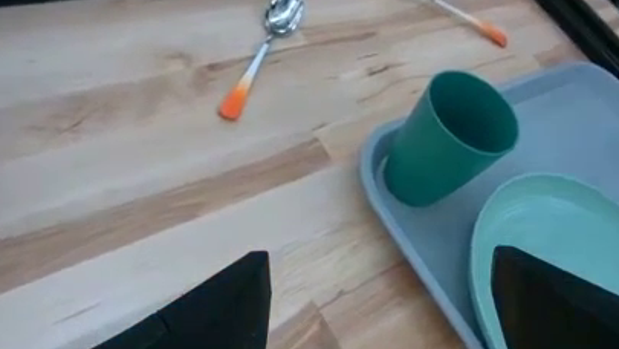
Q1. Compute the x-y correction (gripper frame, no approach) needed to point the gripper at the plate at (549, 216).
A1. right by 0.192 m and down by 0.133 m

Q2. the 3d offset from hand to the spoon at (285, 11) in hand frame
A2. left by 0.060 m, up by 0.049 m and forward by 0.415 m

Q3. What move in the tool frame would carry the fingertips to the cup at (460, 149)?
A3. right by 0.077 m, down by 0.039 m and forward by 0.236 m

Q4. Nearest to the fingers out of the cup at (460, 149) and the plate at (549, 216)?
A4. the cup

